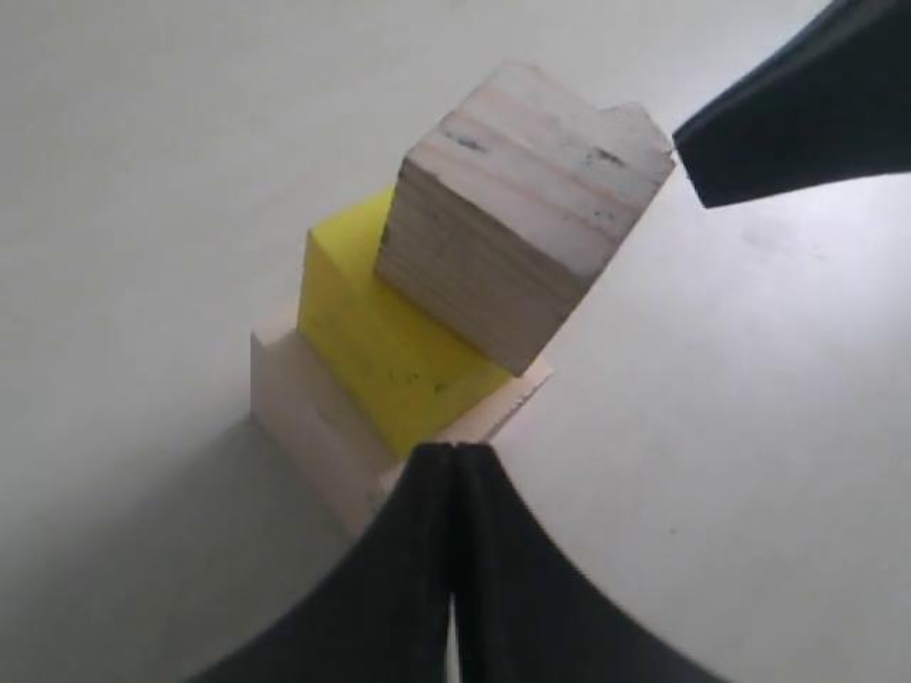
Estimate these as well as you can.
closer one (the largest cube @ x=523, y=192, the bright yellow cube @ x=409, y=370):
the largest cube
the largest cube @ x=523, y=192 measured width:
1.9 inches
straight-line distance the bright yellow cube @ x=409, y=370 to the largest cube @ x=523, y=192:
2.4 inches
